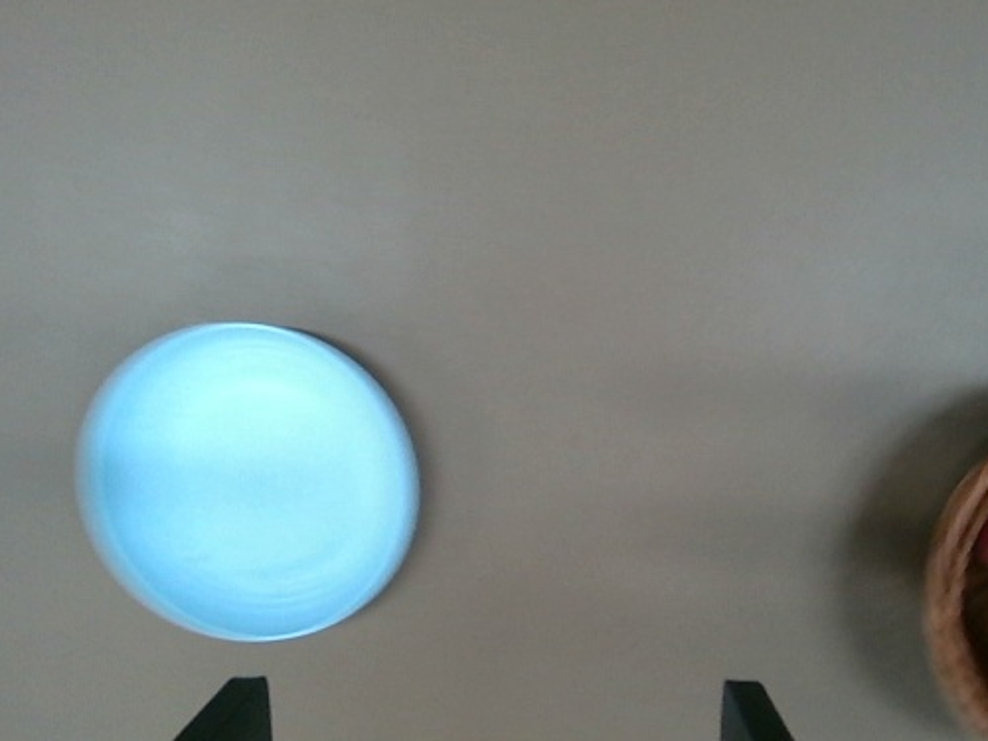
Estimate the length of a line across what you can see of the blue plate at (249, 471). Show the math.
True size ≈ 19.8 cm
Edge pixels: (247, 325), (247, 639)
Apparent size = 639 − 325 = 314 px
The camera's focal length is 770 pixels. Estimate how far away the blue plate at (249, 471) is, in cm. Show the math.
Distance from the camera = focal length × true size ÷ apparent size = 770 × 19.8 ÷ 314 = 48.6 cm
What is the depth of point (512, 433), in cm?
48.4
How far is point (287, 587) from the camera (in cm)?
48.9
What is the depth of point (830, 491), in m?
0.491
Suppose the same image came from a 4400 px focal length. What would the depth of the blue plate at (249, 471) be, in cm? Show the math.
Distance from the camera = focal length × true size ÷ apparent size = 4400 × 19.8 ÷ 314 = 277.5 cm
